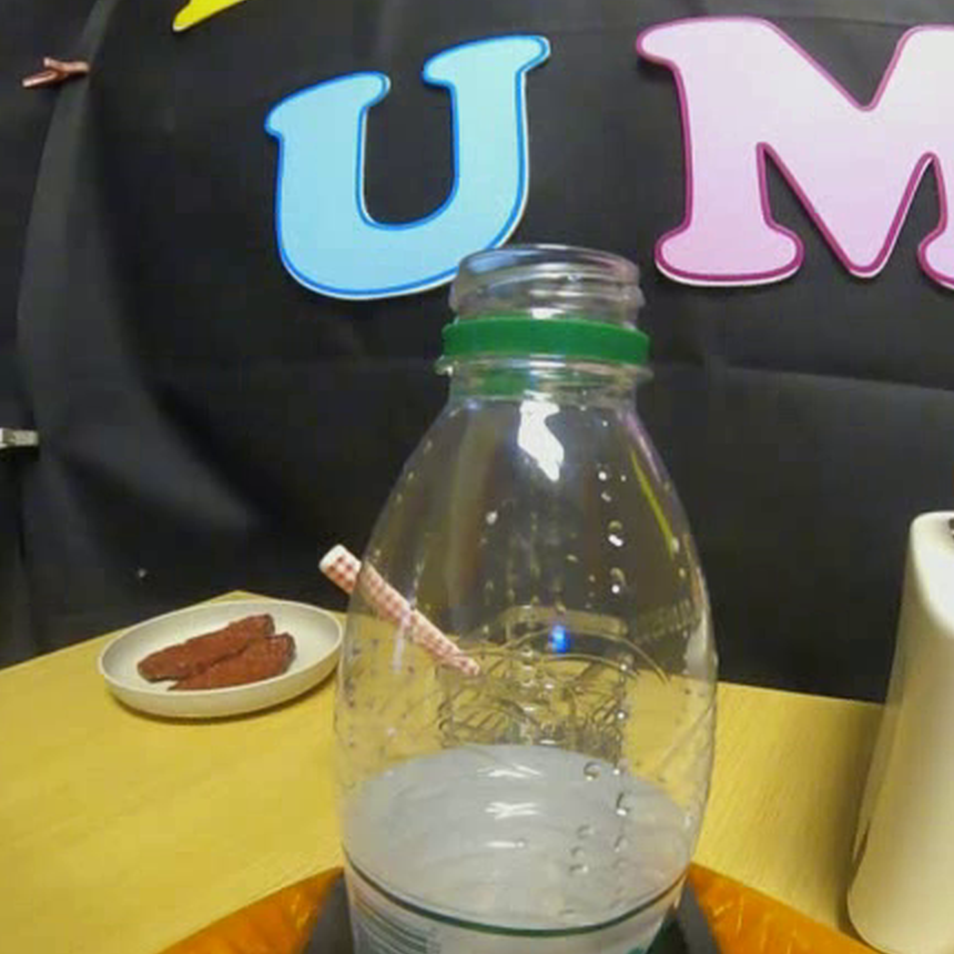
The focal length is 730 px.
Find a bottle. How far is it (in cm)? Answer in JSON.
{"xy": [520, 731], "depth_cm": 9.3}
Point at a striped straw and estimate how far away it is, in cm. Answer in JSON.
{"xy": [391, 602], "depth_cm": 9.8}
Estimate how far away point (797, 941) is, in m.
0.102
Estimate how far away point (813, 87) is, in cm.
39.5
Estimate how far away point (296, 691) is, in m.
0.488
